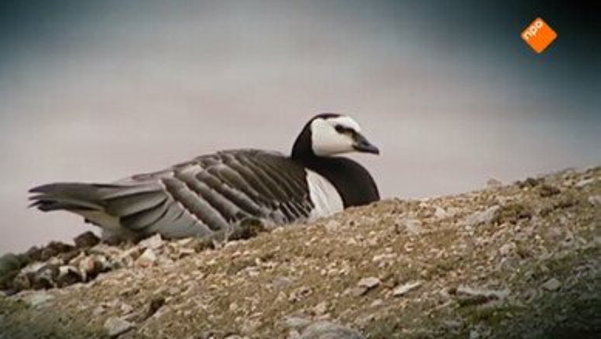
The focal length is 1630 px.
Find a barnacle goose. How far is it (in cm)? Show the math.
Pixel: (227, 188)
Edges: (36, 206), (376, 154)
Size in the image = √((376 − 36)² + (206 − 154)²) = 344 px
Real size ≈ 54.0 cm
Distance from the camera = focal length × real size / size in the image = 1630 × 54.0 / 344 = 255.9 cm
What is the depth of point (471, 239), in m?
2.199
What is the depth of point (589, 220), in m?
2.178
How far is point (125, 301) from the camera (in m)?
2.226
